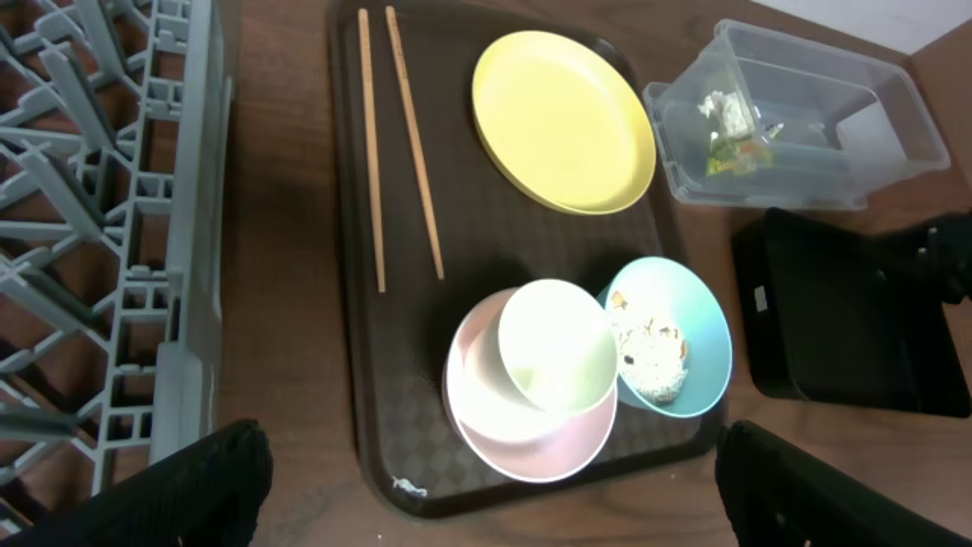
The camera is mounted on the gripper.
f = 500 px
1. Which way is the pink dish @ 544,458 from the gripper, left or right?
right
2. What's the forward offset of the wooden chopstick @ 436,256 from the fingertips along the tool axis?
25.6 centimetres
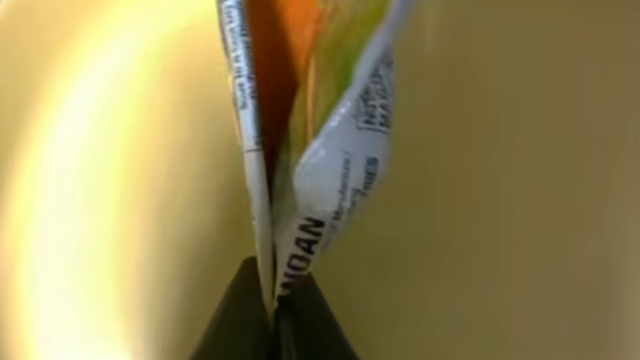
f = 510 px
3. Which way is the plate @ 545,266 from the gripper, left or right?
right
